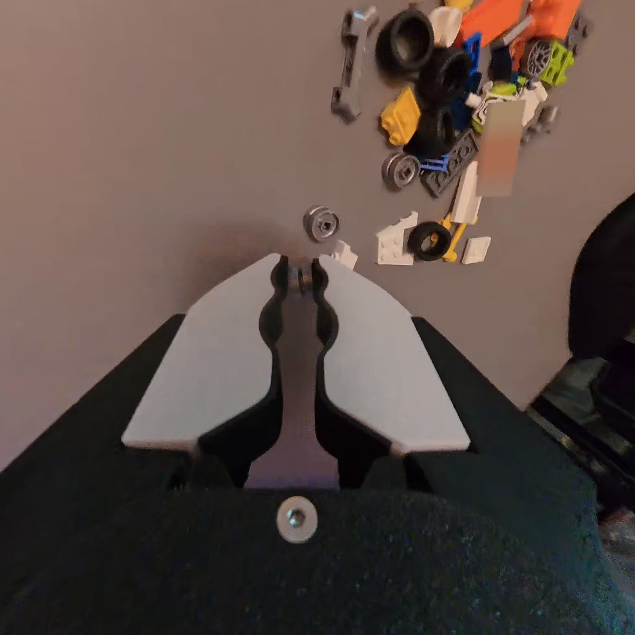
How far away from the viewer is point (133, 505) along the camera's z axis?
52 millimetres

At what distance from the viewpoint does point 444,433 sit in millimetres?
69

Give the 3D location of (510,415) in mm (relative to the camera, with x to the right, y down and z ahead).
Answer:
(39, 19, 73)

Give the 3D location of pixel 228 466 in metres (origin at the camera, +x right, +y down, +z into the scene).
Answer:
(-0.019, 0.030, 0.073)

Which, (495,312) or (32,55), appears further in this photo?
(495,312)

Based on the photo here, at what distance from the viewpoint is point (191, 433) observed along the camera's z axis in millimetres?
66

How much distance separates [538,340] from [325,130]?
0.290 metres

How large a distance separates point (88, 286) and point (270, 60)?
0.357ft

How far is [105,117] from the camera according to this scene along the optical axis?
102mm

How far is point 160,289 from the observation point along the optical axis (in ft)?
0.465

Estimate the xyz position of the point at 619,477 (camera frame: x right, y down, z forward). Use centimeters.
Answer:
(146.7, 76.5, 183.8)

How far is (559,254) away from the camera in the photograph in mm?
265

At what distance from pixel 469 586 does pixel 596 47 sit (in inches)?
9.91

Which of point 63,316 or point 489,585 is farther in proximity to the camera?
point 63,316

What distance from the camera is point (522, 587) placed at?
0.048 meters

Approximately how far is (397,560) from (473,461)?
0.080 ft

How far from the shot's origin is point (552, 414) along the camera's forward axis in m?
1.987

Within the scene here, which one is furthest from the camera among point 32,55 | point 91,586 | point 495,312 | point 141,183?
point 495,312

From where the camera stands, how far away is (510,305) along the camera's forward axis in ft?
0.893

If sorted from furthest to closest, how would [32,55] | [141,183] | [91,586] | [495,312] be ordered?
[495,312]
[141,183]
[32,55]
[91,586]

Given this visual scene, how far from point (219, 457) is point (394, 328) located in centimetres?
5.2

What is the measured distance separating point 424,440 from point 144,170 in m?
0.121

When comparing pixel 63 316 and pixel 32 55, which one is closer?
pixel 32 55
